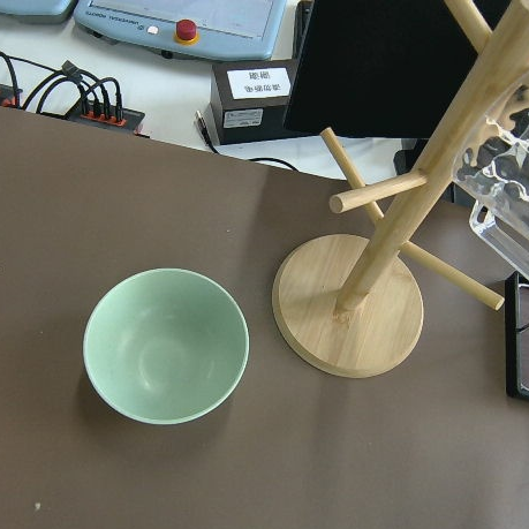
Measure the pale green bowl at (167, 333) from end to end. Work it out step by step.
True size ≈ 13.4 cm
Endpoints: (83, 346), (248, 346)
Size in pixels = 248 − 83 = 165 px
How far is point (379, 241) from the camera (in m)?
0.405
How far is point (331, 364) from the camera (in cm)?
49.2
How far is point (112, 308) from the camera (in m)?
0.455
